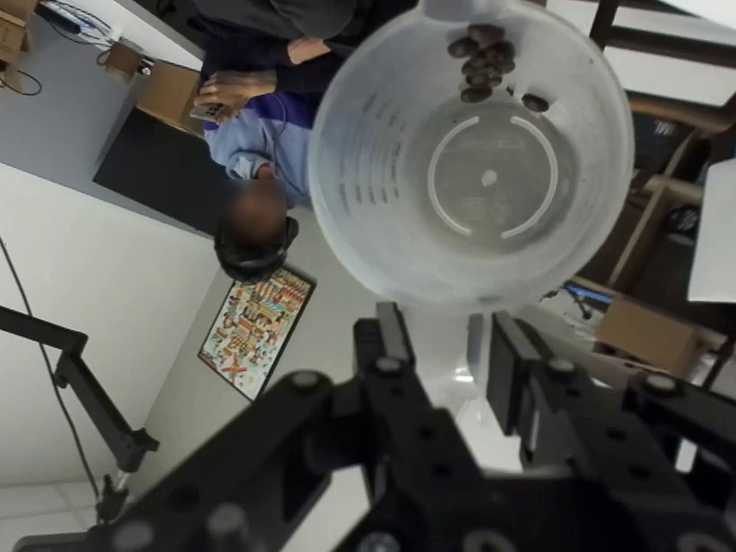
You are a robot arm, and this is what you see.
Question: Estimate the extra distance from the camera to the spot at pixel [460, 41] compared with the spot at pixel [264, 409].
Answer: 50 mm.

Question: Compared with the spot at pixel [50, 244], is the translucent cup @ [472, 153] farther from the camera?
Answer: No.

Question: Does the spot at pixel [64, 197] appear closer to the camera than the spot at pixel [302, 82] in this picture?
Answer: No.

